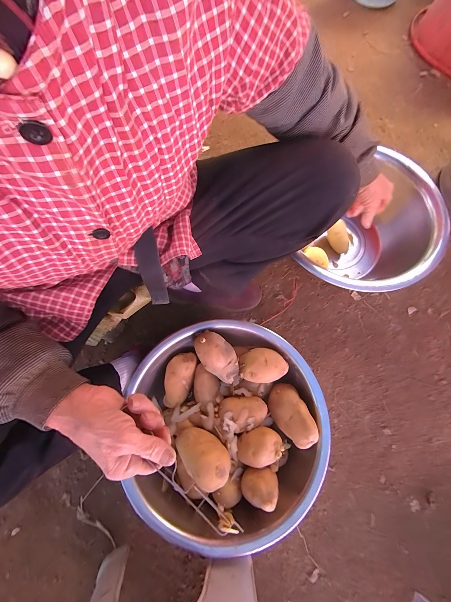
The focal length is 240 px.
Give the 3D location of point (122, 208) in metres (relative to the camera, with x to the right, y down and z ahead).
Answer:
(-0.094, -0.084, 0.217)

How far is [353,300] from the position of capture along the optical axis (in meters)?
0.672

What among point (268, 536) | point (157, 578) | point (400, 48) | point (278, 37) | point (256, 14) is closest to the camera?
point (256, 14)

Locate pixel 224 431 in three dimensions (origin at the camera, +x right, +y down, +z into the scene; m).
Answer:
(-0.002, 0.257, 0.470)

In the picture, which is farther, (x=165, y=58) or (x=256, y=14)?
(x=256, y=14)

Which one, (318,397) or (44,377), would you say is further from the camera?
(318,397)

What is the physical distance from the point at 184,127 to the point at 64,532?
2.444 feet

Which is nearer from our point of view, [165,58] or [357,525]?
[165,58]

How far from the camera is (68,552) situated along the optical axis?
0.481 m

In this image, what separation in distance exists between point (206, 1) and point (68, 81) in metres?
0.119

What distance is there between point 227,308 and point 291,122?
402 mm

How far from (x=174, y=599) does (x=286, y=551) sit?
238 mm

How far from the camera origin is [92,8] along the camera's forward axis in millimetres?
120

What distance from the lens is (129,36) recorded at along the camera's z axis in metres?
0.145

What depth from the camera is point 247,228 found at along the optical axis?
0.350 meters

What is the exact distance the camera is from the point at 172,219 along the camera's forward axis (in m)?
0.368

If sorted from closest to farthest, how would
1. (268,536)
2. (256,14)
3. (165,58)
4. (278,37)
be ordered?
1. (165,58)
2. (256,14)
3. (278,37)
4. (268,536)

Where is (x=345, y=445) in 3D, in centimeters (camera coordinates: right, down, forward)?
(27.8, 33.4, 55.2)

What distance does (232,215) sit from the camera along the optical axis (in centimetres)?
35.0

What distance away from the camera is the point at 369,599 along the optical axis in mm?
479

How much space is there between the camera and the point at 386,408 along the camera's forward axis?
0.583 m

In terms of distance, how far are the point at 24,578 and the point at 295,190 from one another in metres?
0.851

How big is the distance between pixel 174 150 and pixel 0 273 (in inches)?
7.32
